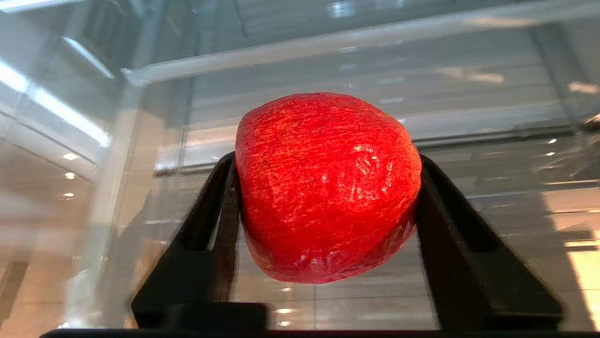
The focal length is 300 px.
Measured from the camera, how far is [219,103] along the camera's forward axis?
0.344 m

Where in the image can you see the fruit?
(328, 188)
